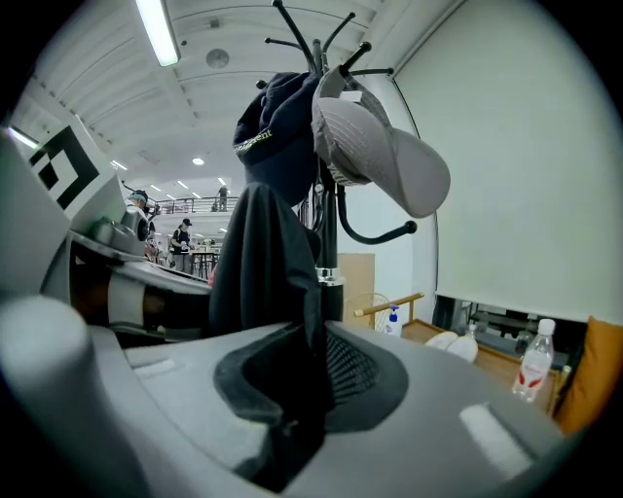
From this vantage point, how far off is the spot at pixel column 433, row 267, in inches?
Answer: 28.8 in
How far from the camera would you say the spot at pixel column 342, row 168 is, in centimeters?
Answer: 15.5 cm
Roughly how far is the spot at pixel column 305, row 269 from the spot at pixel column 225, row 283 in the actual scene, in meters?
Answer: 0.055 m
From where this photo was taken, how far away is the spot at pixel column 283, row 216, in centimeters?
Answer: 10.4 cm
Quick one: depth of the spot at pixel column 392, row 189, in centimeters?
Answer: 9.7 cm
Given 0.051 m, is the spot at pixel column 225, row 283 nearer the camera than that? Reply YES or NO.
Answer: NO
